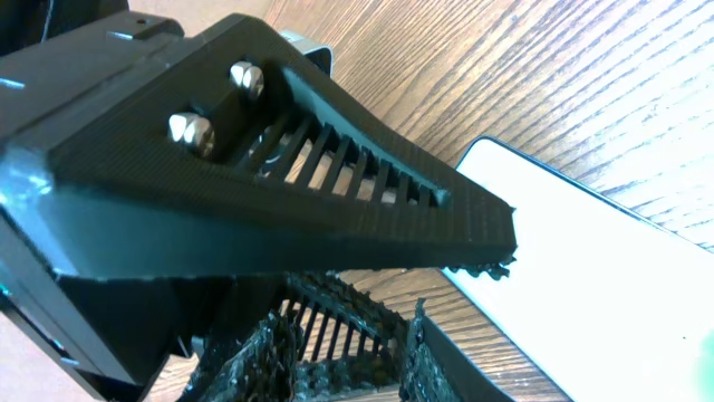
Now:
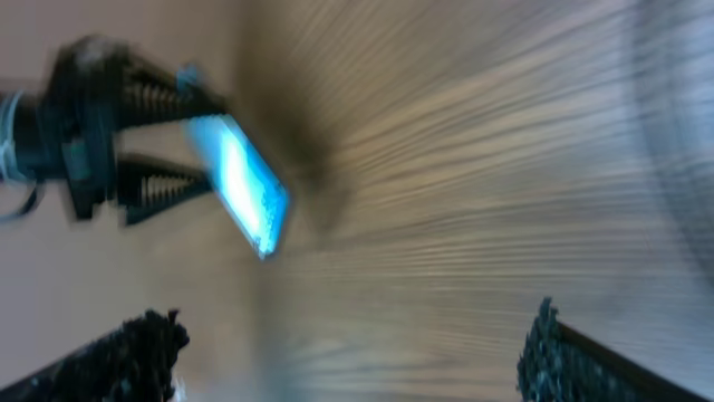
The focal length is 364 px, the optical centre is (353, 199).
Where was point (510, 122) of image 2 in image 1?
out of view
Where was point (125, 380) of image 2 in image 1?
on the gripper
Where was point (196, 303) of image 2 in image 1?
out of view
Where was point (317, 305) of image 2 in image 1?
out of view
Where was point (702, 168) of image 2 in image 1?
out of view
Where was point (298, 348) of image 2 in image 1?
out of view
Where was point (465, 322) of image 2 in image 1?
out of view
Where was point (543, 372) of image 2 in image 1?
on the gripper
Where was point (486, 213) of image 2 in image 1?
out of view
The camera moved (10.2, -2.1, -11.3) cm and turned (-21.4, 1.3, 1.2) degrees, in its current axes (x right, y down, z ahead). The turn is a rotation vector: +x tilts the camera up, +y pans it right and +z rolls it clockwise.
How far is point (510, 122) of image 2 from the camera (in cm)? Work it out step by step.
Same point in image 1: out of view, so can't triangulate
Depth by eye: about 18.1 cm
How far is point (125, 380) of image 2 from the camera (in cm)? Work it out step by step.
Same point in image 1: it moves with the camera, so can't triangulate
Depth by eye: about 7.5 cm
